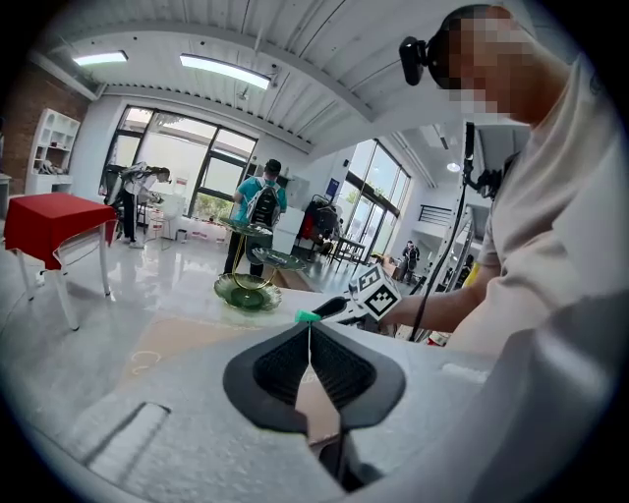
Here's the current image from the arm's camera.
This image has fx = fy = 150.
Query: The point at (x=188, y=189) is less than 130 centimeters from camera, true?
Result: No.
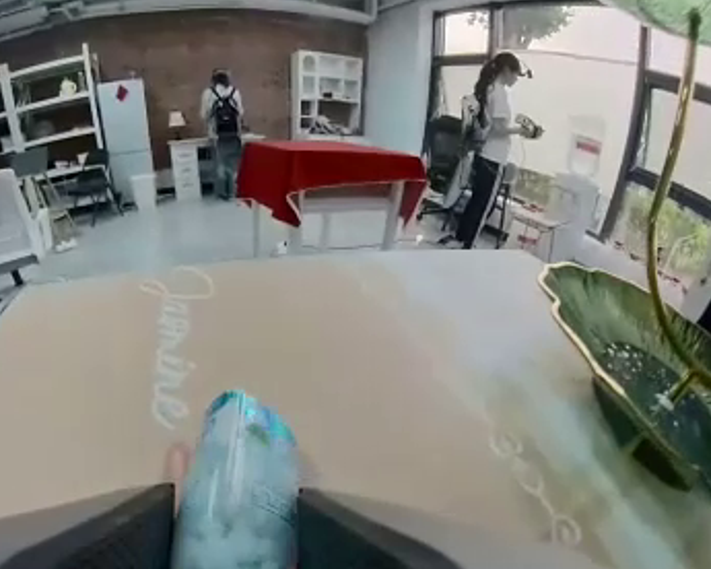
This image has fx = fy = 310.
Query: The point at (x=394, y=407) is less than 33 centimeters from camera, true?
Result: Yes.
